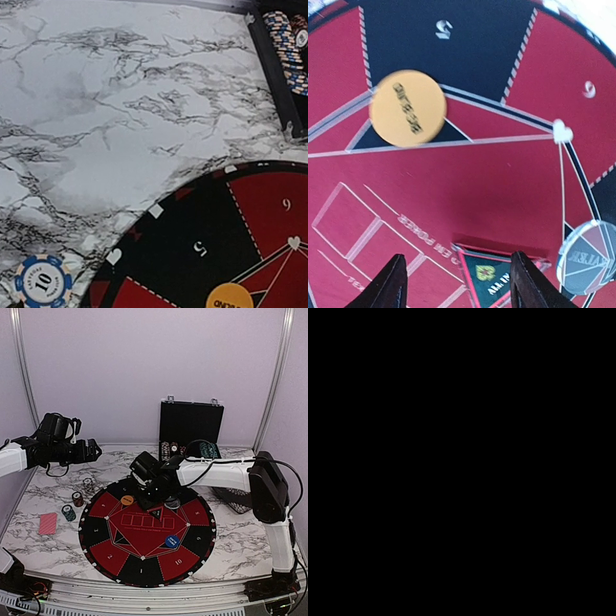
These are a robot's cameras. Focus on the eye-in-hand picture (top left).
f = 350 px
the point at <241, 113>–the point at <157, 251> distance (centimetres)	19.2
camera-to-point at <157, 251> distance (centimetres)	31.1
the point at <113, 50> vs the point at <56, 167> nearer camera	point at <56, 167>
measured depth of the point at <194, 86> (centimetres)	40.2
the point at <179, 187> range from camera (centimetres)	34.3
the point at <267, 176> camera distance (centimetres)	37.5
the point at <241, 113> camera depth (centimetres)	40.4
